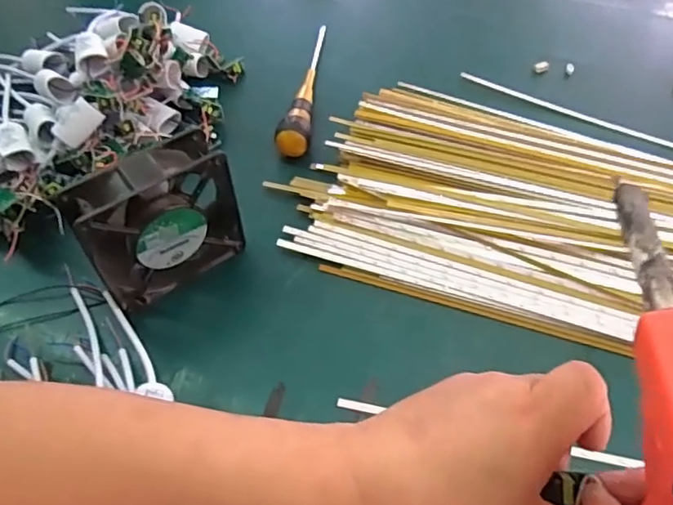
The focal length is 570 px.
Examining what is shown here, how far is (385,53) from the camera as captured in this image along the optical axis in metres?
0.70

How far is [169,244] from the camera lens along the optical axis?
45.3cm

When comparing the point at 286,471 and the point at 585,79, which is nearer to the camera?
the point at 286,471

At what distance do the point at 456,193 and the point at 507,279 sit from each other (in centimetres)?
9.2

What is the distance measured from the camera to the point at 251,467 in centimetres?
22.0

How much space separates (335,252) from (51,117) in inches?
12.32

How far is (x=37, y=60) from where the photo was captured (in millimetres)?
650

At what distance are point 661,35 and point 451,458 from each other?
709 mm

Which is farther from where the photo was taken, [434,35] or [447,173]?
[434,35]

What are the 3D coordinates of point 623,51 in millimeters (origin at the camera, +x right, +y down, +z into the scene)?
(349, -245, 697)

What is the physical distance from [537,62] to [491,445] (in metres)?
0.58

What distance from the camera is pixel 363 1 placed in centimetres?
78.4

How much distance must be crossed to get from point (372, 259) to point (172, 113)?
0.920 feet

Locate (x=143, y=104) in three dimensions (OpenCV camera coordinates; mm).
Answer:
(-195, -150, 578)

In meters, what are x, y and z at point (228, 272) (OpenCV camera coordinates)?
(-0.096, 0.018, 0.506)

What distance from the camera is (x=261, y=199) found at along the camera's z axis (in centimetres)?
54.5

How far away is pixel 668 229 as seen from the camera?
1.570 ft

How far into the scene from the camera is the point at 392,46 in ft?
2.32

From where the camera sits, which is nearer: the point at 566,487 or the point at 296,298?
the point at 566,487

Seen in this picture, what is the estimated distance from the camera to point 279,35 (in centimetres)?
73.8

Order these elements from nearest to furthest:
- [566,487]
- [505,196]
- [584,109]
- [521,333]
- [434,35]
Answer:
[566,487] → [521,333] → [505,196] → [584,109] → [434,35]

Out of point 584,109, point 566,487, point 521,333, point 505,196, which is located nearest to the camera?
point 566,487

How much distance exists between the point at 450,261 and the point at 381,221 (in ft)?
0.23
